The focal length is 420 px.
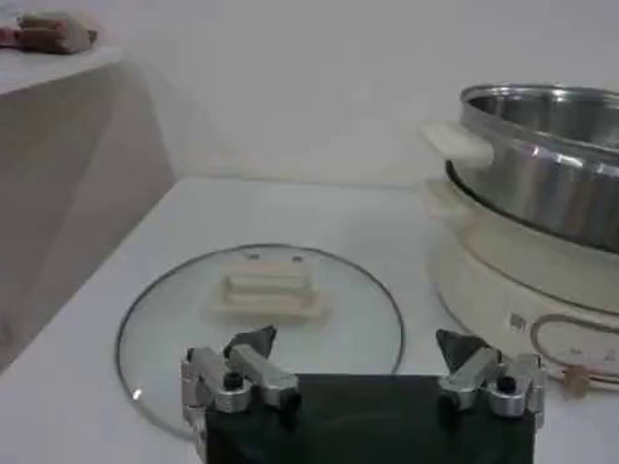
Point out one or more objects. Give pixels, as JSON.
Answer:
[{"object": "cover", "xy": [259, 322]}]

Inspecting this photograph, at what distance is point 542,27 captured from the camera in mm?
572

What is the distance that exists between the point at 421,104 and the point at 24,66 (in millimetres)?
532

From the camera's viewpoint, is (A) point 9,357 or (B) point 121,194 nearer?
(B) point 121,194

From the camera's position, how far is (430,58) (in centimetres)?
61.6

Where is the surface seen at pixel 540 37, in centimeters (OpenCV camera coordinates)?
(33.6, -28.3, 57.9)

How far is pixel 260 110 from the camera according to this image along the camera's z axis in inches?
27.41

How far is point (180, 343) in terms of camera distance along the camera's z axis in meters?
0.414

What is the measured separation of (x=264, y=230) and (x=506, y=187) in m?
0.361

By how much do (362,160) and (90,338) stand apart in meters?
0.483

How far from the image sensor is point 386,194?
71.6cm

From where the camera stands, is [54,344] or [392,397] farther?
[54,344]

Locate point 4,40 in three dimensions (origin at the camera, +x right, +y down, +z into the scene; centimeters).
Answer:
(-38.7, -24.4, 55.6)

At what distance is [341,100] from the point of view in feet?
2.193

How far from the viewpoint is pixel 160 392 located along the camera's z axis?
0.366 m

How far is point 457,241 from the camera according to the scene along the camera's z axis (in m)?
0.415

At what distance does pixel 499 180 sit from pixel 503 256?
0.230 feet
